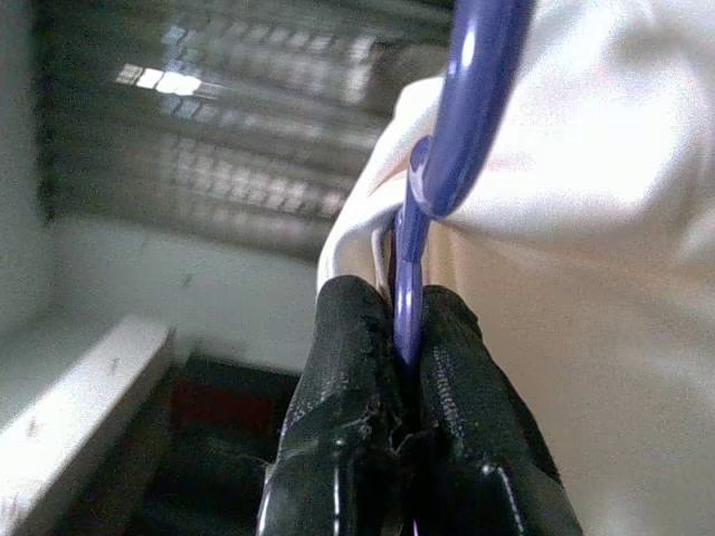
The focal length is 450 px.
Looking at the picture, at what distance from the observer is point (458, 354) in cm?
6.9

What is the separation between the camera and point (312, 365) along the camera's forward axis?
6.7 centimetres

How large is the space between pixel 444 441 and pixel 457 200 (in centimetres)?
3.2

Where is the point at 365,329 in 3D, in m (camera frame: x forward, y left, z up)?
(0.071, -0.001, -0.010)

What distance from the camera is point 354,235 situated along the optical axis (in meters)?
0.09

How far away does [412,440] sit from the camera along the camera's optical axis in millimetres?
62

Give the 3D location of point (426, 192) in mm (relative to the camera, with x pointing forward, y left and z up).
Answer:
(62, -9, 10)

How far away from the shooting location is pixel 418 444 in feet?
0.20

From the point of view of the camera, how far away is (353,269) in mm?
94

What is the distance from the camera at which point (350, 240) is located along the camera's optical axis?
3.74 inches

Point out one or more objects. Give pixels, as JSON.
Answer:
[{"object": "purple hanger", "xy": [465, 124]}]

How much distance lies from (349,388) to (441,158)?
3.3 centimetres

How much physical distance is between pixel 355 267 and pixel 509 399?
4.2 cm

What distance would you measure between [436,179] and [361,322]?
0.085ft

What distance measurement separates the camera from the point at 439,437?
6.1 centimetres
